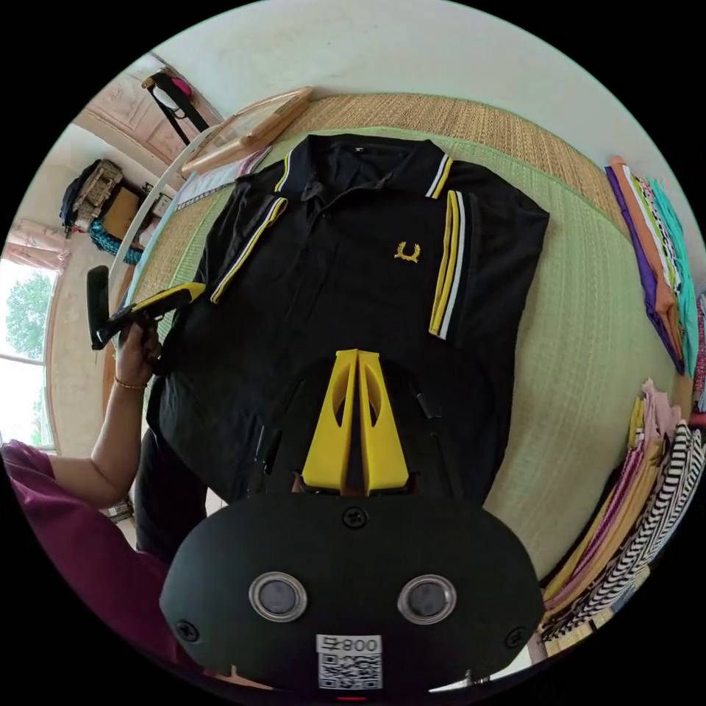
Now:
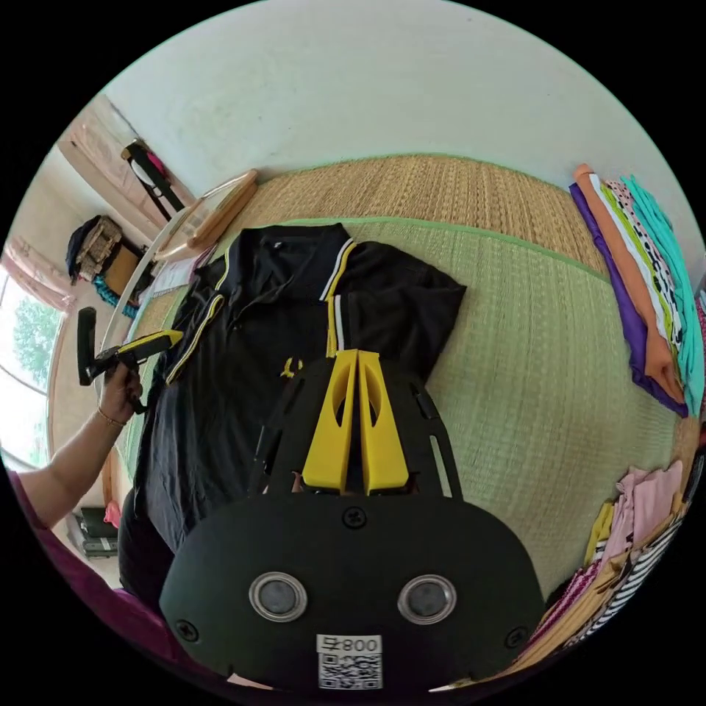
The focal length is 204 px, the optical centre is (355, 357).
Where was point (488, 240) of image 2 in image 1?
[554, 183]
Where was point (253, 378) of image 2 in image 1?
[358, 259]
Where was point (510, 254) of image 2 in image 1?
[569, 199]
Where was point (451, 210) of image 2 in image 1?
[523, 154]
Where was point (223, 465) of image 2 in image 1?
[316, 360]
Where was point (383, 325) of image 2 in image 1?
[496, 223]
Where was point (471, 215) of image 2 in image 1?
[539, 162]
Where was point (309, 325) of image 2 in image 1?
[422, 214]
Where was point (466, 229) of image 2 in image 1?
[538, 170]
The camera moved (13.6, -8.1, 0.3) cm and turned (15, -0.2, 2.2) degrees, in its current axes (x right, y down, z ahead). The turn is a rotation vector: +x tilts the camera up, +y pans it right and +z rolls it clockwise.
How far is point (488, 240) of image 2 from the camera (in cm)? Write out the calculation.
In image 1: (554, 183)
Lens distortion: too large to triangulate
Depth ≈ 22.0 cm
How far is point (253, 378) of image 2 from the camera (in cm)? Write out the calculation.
In image 1: (358, 259)
Lens distortion: too large to triangulate
Depth ≈ 24.9 cm
